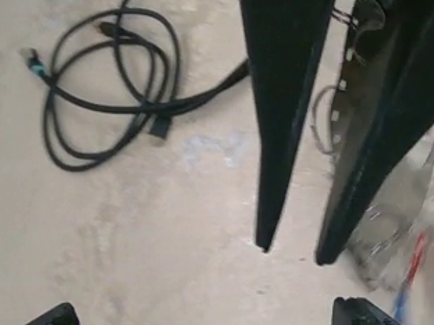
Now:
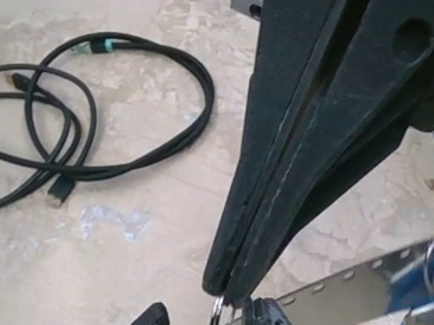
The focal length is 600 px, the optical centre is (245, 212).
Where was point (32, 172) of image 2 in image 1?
[131, 117]
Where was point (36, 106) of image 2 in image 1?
[125, 49]
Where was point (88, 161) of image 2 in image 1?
[180, 93]
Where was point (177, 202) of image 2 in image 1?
hidden
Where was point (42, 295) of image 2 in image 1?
[160, 232]
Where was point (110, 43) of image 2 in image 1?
out of view
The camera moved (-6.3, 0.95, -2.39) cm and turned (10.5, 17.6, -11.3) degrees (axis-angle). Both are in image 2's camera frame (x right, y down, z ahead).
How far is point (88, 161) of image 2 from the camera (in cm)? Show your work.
Same point in image 1: (180, 93)
Lens distortion: small
With the camera's turn undone = (180, 93) rotated by (-10.5, -17.6, 11.3) degrees = (1, 170)
Disparity in x = 1 - 88 = -87 px
Pixels from centre = 1 - 245 = -244 px
Depth = (focal length · move right - pixels from centre · move ahead) / disparity = (600 · (-6.3) - (-244) · (-2.39)) / (-87) = (-3780 - 583.16) / (-87) = -4363.16 / (-87) = 50.2 cm
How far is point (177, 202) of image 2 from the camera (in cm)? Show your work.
Same point in image 1: hidden, so can't triangulate
Estimated depth ≈ 48.2 cm
